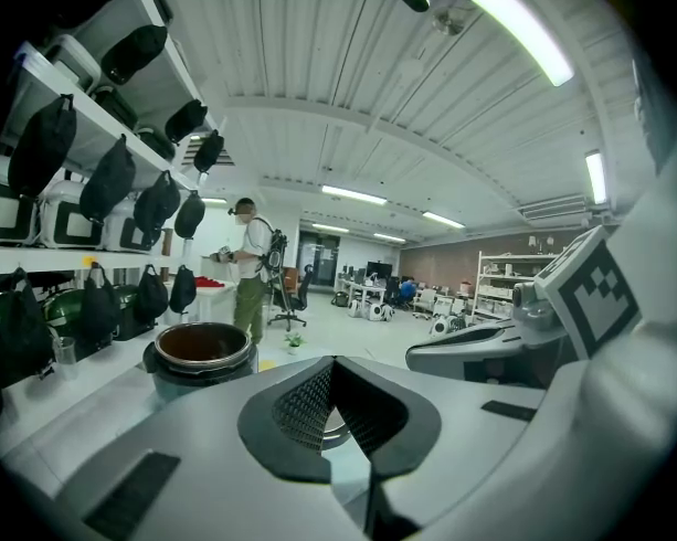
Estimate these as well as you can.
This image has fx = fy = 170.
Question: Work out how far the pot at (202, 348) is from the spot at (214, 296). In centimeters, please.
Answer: Around 109.5 cm.

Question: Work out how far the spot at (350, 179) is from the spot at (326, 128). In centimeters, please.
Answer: Around 131.8 cm.

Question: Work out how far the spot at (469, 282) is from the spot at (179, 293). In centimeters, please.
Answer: Around 543.2 cm.

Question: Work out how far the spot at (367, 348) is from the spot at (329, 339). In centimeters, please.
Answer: Around 58.8 cm.

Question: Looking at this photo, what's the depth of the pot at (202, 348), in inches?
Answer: 14.1 in, roughly.

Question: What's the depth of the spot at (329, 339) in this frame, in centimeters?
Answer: 246.7 cm.

